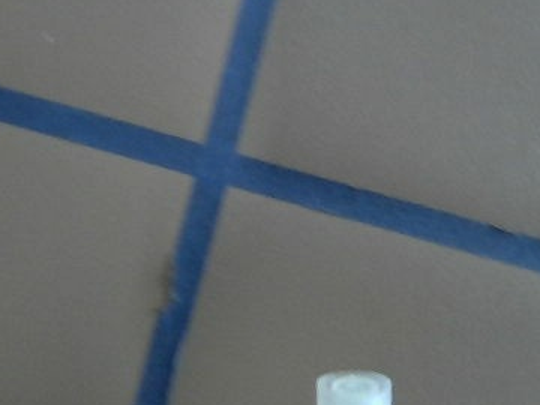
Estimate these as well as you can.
Q1. i need the depth for pixel x=182, y=20
I need it in cm. Return JSON.
A1. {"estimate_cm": 19.9}

Q2. From this vantage point, how far off is pixel x=87, y=126? I need it in cm. Return JSON.
A2. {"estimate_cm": 19.7}

Q3. What's the camera depth reading for pixel x=114, y=131? I need it in cm. Return JSON.
A3. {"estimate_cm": 19.8}

Q4. What distance separates pixel x=9, y=272 from the camera? I need it in cm. Return JSON.
A4. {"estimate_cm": 19.7}

Q5. If you stretched a string from pixel x=9, y=272 straight to pixel x=182, y=20, how long would it be? I need it in cm. Return JSON.
A5. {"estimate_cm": 8.7}

Q6. For this image, determine the depth of pixel x=162, y=150. I need it in cm. Return JSON.
A6. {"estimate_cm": 19.8}

Q7. Depth estimate for pixel x=243, y=239, please. I need it in cm. Return JSON.
A7. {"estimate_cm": 19.8}

Q8. how far pixel x=87, y=126 from pixel x=407, y=137
I need it in cm. Return JSON.
A8. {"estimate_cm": 9.2}

